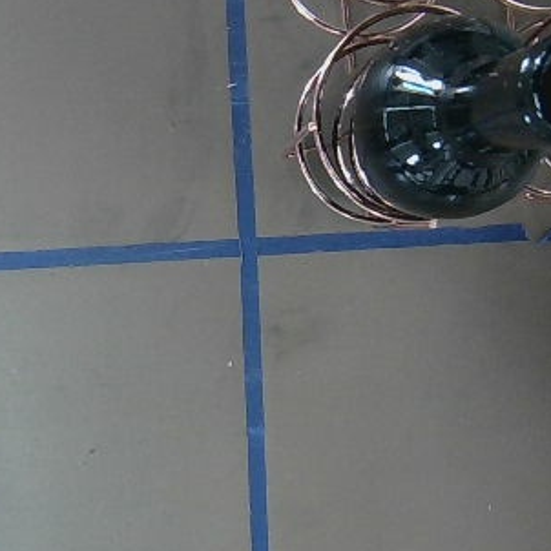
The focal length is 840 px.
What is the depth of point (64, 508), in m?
0.479
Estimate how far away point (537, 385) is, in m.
0.477
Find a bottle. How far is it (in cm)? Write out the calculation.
Position in the image: (458, 110)
Edges: (426, 24), (533, 170)
Apparent size = sqrt((533 - 426)^2 + (170 - 24)^2) = 181 px
Actual size ≈ 6.4 cm
Distance from the camera = focal length * actual size / apparent size = 840 * 6.4 / 181 = 29.7 cm
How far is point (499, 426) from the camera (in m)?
0.479
